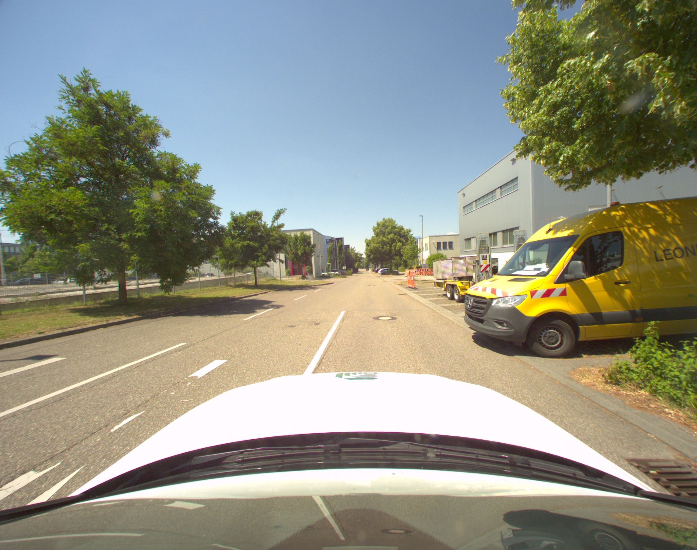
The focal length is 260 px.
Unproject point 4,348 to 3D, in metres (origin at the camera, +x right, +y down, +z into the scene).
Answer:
(-7.29, 1.55, 5.45)

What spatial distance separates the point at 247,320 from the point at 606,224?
925 cm

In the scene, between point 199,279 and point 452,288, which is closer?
point 452,288

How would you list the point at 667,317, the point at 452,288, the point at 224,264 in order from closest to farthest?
the point at 667,317
the point at 452,288
the point at 224,264

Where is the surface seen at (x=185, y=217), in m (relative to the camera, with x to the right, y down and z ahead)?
(-6.33, -2.10, 9.86)

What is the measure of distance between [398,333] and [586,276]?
383cm

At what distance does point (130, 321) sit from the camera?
8396 millimetres

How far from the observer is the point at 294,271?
52404 millimetres

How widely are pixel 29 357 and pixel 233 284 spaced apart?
18.7 meters

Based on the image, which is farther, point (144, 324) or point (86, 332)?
point (144, 324)

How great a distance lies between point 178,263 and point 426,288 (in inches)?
645

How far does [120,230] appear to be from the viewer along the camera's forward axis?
10806mm

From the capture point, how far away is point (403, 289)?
65.9 feet

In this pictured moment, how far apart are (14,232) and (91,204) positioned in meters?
2.14

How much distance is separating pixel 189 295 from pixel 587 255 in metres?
18.1

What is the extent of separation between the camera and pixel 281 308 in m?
11.3

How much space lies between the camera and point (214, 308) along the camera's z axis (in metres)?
11.6

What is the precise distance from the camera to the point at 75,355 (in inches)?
199

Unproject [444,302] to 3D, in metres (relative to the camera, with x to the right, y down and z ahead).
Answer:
(4.13, 1.31, 11.88)

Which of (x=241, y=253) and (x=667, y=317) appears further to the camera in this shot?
(x=241, y=253)

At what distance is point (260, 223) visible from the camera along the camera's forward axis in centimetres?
2420

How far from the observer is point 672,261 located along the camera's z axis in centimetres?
436

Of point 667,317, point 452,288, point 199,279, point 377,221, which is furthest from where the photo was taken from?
point 377,221
